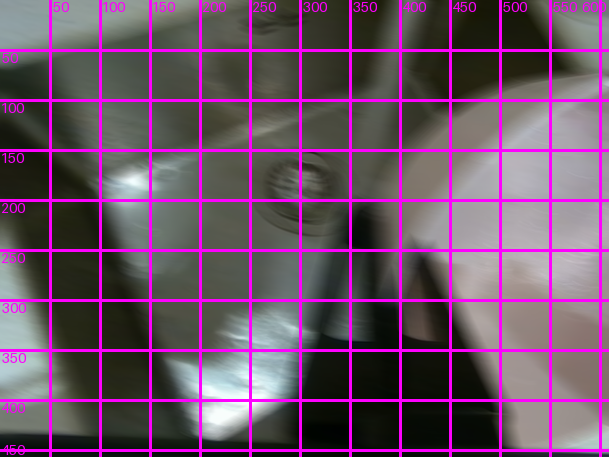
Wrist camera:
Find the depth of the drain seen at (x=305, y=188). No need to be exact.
I'd say 550 mm.
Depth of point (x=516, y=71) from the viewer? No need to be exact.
Its depth is about 446 mm.
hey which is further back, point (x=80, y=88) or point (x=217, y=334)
point (x=217, y=334)
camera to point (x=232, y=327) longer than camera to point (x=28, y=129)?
Yes.
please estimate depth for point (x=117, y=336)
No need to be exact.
About 398 mm from the camera.
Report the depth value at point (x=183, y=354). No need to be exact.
Somewhere near 487 mm.
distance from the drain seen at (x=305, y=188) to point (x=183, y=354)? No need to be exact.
That's roughly 254 mm.
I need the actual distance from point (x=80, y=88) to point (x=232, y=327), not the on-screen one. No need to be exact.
That's roughly 293 mm.
